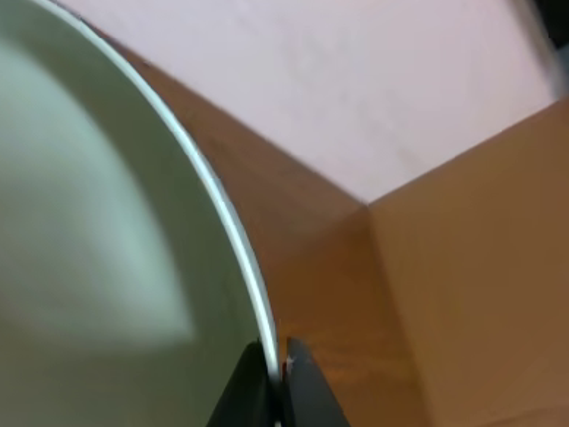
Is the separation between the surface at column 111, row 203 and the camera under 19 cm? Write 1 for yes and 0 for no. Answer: 1
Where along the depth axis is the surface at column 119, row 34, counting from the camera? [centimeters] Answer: 51 cm
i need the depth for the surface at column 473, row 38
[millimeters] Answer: 634 mm
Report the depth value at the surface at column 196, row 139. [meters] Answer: 0.57 m
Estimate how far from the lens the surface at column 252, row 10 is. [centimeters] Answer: 53 cm
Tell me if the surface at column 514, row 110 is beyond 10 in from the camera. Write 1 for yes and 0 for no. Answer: 1
